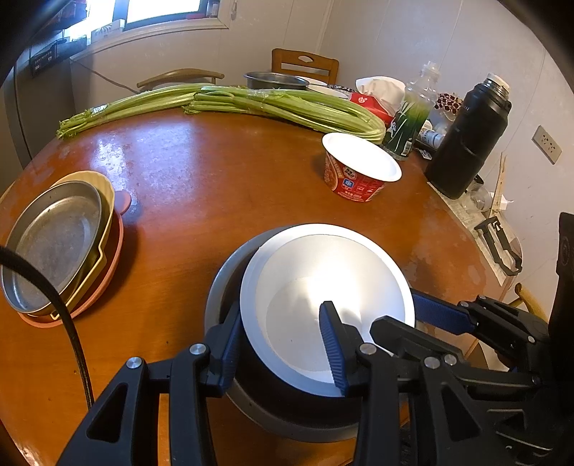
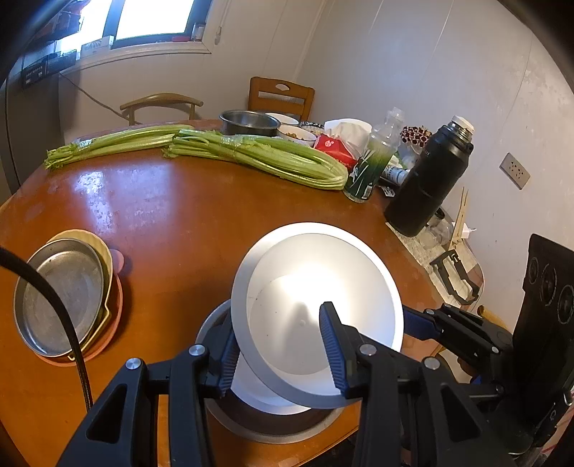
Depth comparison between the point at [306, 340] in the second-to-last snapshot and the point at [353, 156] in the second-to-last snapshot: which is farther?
It would be the point at [353, 156] in the second-to-last snapshot.
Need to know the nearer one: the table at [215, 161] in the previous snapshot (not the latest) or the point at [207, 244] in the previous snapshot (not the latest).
The point at [207, 244] in the previous snapshot (not the latest) is in front.
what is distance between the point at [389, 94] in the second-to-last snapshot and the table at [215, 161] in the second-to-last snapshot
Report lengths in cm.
Around 42.6cm, point to point.
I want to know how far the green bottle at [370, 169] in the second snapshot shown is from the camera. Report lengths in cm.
I'd estimate 41.5cm.
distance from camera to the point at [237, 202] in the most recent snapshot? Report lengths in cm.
Around 36.3cm.
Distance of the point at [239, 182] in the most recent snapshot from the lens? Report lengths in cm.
About 40.2cm from the camera.
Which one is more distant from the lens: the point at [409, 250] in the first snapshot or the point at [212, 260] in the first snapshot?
The point at [409, 250] in the first snapshot, it's more distant.
